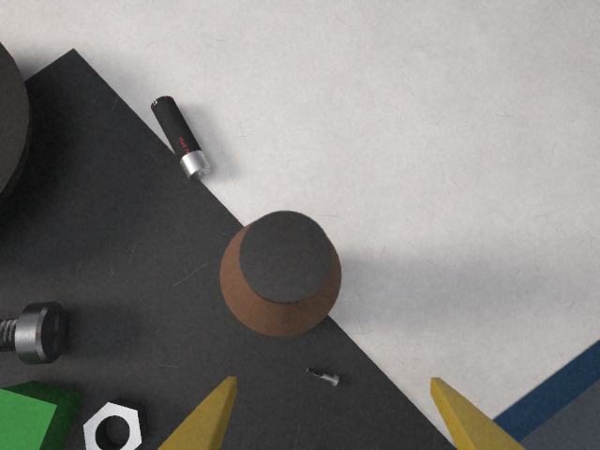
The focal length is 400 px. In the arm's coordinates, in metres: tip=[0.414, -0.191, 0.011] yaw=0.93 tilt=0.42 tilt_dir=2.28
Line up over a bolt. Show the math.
Bolt: at (324, 376)
Where the gripper would land: (310, 362)
Offset right in the picture ≈ 0.009 m
Offset up in the picture ≈ -0.008 m
Picture right, in the arm's axes = (cos(yaw), sin(yaw)) = (cos(0.93), sin(0.93)) = (0.598, 0.802)
Picture up, in the arm's axes = (-sin(yaw), cos(yaw)) = (-0.802, 0.598)
Move = offset right * picture right + offset up * picture up = 0.009 * (0.598, 0.802) + (-0.008) * (-0.802, 0.598) = (0.012, 0.002) m
New position = tip + move = (0.414, -0.191) + (0.012, 0.002) = (0.426, -0.189) m
Distance to move = sqrt(0.012^2 + 0.002^2) = 0.012 m
Lined up before the move (within 0.02 m)? 0.012 < 0.02, so yes
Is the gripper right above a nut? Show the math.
Nut: at (100, 421)
Where the gripper would land: (310, 362)
Offset right in the picture ≈ -0.130 m
Offset up in the picture ≈ -0.032 m
Picture right, in the arm's axes = (cos(yaw), sin(yaw)) = (cos(0.93), sin(0.93)) = (0.598, 0.802)
Picture up, in the arm's axes = (-sin(yaw), cos(yaw)) = (-0.802, 0.598)
Move = offset right * picture right + offset up * picture up = -0.130 * (0.598, 0.802) + (-0.032) * (-0.802, 0.598) = (-0.052, -0.123) m
New position = tip + move = (0.414, -0.191) + (-0.052, -0.123) = (0.362, -0.314) m
Distance to move = sqrt((-0.052)^2 + (-0.123)^2) = 0.134 m
Lined up (within 0.02 m)? 0.134 >= 0.02, so no
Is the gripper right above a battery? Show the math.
Battery: at (181, 138)
Where the gripper would land: (310, 362)
Offset right in the picture ≈ -0.095 m
Offset up in the picture ≈ 0.156 m
Picture right, in the arm's axes = (cos(yaw), sin(yaw)) = (cos(0.93), sin(0.93)) = (0.598, 0.802)
Picture up, in the arm's axes = (-sin(yaw), cos(yaw)) = (-0.802, 0.598)
Move = offset right * picture right + offset up * picture up = -0.095 * (0.598, 0.802) + 0.156 * (-0.802, 0.598) = (-0.182, 0.017) m
New position = tip + move = (0.414, -0.191) + (-0.182, 0.017) = (0.232, -0.174) m
Distance to move = sqrt((-0.182)^2 + 0.017^2) = 0.183 m
Lined up (within 0.02 m)? 0.183 >= 0.02, so no
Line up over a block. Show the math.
Block: at (36, 416)
Where the gripper would land: (310, 362)
Offset right in the picture ≈ -0.161 m
Offset up in the picture ≈ -0.025 m
Picture right, in the arm's axes = (cos(yaw), sin(yaw)) = (cos(0.93), sin(0.93)) = (0.598, 0.802)
Picture up, in the arm's axes = (-sin(yaw), cos(yaw)) = (-0.802, 0.598)
Move = offset right * picture right + offset up * picture up = -0.161 * (0.598, 0.802) + (-0.025) * (-0.802, 0.598) = (-0.076, -0.144) m
New position = tip + move = (0.414, -0.191) + (-0.076, -0.144) = (0.338, -0.335) m
Distance to move = sqrt((-0.076)^2 + (-0.144)^2) = 0.163 m
Lined up before the move (within 0.02 m)? 0.163 >= 0.02, so no
